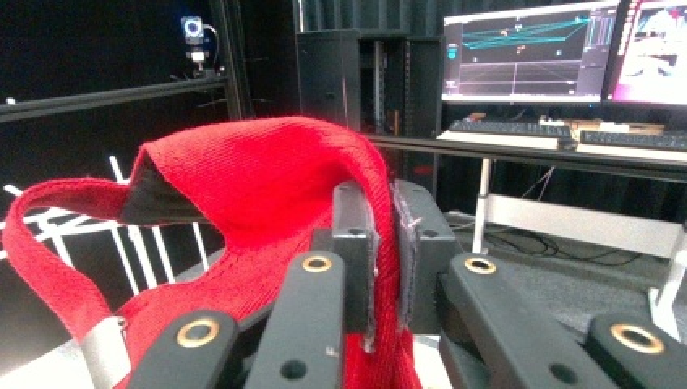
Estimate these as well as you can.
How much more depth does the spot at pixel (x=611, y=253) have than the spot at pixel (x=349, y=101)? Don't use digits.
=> twenty-five centimetres
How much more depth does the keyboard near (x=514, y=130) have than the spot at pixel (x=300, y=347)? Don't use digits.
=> one hundred twenty-eight centimetres
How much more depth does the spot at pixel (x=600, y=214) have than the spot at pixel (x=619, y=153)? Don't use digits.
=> forty-one centimetres
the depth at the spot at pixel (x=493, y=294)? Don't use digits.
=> six centimetres
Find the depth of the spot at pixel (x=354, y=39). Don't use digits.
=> one hundred forty-eight centimetres
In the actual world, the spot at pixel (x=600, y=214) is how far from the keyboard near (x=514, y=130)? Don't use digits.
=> fifty-six centimetres
